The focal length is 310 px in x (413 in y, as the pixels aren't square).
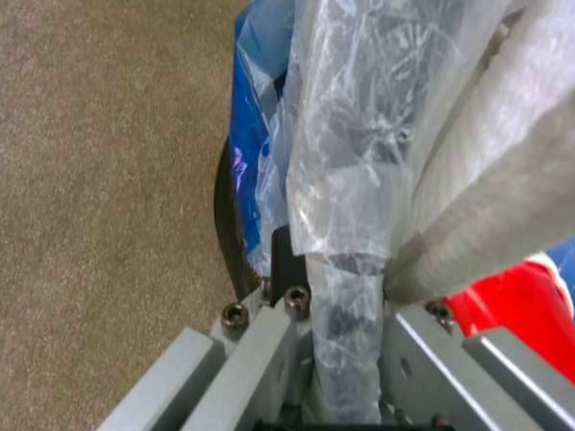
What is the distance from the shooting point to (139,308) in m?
0.328

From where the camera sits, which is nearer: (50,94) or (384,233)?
(384,233)

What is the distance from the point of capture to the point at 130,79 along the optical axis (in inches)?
15.18

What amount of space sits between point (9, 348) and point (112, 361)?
8.6 cm

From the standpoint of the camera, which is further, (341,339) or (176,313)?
(176,313)

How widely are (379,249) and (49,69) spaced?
418 millimetres

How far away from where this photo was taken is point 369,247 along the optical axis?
0.088 m

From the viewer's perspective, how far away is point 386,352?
93mm

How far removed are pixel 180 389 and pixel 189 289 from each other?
30.2cm

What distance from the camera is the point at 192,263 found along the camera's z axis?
1.192 ft

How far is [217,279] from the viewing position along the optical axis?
37.1cm

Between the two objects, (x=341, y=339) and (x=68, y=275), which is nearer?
(x=341, y=339)

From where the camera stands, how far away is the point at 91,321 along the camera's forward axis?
308 millimetres

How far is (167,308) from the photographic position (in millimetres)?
340

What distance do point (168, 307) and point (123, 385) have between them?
7.1 centimetres

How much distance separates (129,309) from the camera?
1.064ft

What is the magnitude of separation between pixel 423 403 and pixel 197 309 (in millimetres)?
309

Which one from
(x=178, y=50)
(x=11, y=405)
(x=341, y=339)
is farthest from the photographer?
(x=178, y=50)

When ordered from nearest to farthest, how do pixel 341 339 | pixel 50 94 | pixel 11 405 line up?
pixel 341 339, pixel 11 405, pixel 50 94

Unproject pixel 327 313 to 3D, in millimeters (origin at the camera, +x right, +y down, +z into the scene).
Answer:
(11, 21, 88)

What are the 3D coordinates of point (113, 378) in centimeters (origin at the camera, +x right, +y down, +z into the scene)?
(-17.3, 12.1, 30.2)

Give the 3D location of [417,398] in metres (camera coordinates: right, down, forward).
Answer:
(0.034, 0.036, 0.081)

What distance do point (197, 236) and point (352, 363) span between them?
0.312 metres
